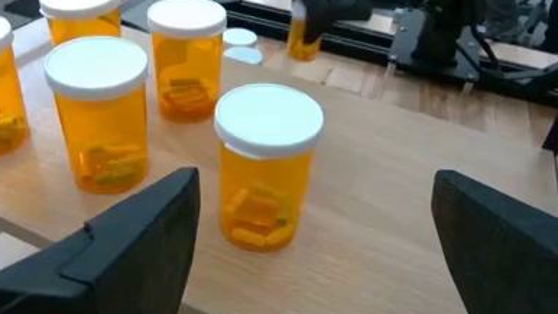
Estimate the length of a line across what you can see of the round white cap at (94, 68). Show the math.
Actual size: about 4.3 cm
Edges: (45, 68), (146, 68)
Size in pixels = 146 - 45 = 101 px
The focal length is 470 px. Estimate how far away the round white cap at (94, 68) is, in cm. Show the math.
Distance = focal length * actual size / size in pixels = 470 * 4.3 / 101 = 20.0 cm
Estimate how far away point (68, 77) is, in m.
0.200
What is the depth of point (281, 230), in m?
0.213
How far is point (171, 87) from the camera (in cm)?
28.2
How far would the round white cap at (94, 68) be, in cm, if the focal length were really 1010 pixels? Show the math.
Distance = focal length * actual size / size in pixels = 1010 * 4.3 / 101 = 43.0 cm
